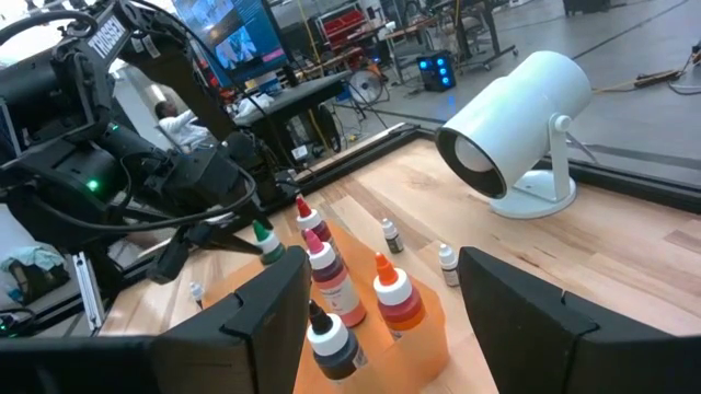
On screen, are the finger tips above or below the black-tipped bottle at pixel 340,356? Above.
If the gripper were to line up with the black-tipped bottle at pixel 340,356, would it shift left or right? Left.
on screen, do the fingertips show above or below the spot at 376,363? Above.
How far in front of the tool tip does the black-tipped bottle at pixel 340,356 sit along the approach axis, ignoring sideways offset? 4.0 inches.
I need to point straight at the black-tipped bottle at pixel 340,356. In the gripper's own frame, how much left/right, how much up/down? Left by 0.8 inches / down by 5.4 inches.
